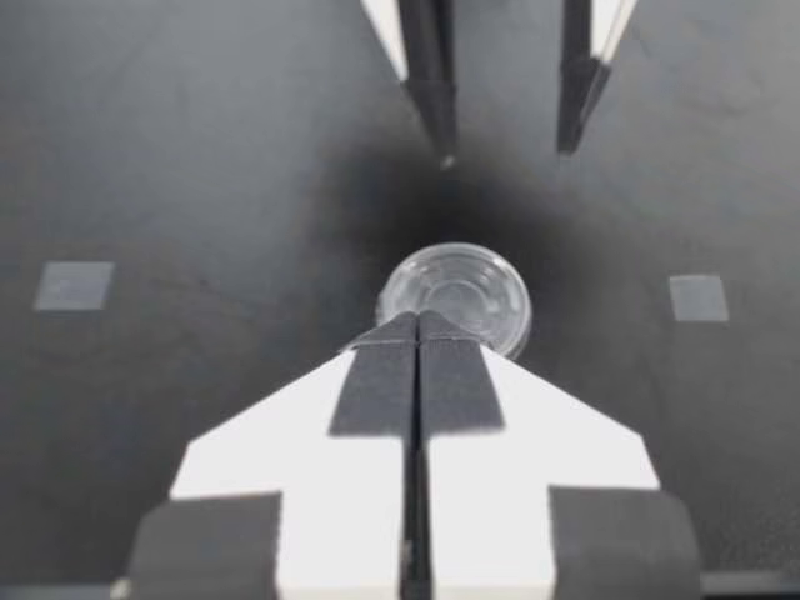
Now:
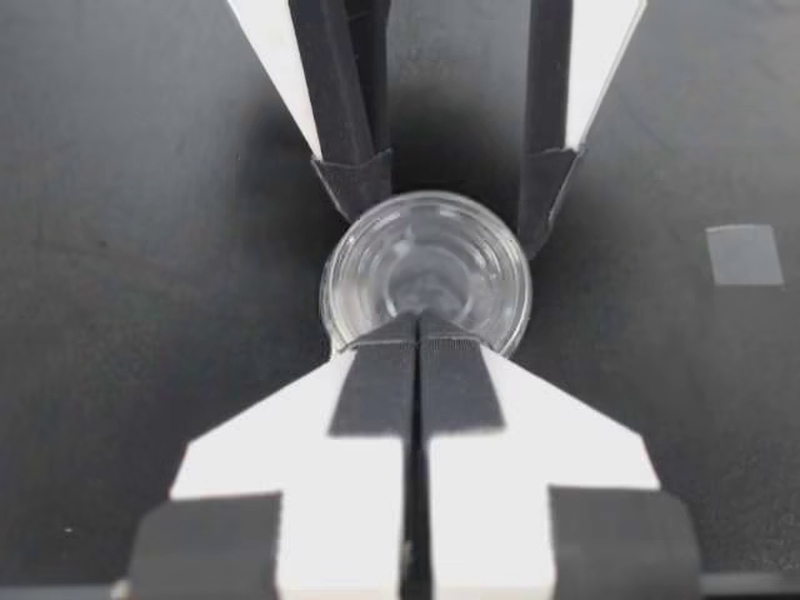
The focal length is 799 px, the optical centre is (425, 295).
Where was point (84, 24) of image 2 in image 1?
[183, 113]
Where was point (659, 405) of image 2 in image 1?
[631, 411]
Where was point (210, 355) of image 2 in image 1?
[286, 368]
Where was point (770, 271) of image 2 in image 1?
[718, 311]
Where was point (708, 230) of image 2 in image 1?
[670, 278]
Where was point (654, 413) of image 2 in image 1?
[627, 416]
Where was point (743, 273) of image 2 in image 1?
[697, 311]
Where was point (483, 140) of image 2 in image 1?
[495, 207]
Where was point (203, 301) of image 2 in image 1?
[279, 327]
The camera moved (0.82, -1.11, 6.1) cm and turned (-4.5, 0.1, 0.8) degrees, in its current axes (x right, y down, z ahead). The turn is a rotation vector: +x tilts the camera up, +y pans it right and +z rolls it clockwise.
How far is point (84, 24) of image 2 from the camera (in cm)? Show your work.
Same point in image 1: (183, 113)
Lens distortion: small
With the camera's turn undone = (183, 113) rotated by (4.5, -0.1, -0.8) degrees = (173, 49)
Disparity in x = 173 − 84 = 89 px
Pixels from centre = 173 − 425 = -252 px
Depth = (focal length × move right − pixels from centre × move ahead) ÷ disparity = (799 × 0.82 − (-252) × 6.1) ÷ 89 = (655.18 − (-1537.2)) ÷ 89 = 2192.38 ÷ 89 = 24.6 cm
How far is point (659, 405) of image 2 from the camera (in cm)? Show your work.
Same point in image 1: (631, 411)
Lens distortion: small
With the camera's turn undone = (631, 411) rotated by (4.5, -0.1, -0.8) degrees = (629, 345)
Disparity in y = 345 − 405 = -60 px
Pixels from centre = 345 − 295 = 50 px
Depth = (focal length × move down − pixels from centre × move ahead) ÷ disparity = (799 × (-1.11) − 50 × 6.1) ÷ (-60) = (-886.89 − 305) ÷ (-60) = -1191.89 ÷ (-60) = 19.9 cm
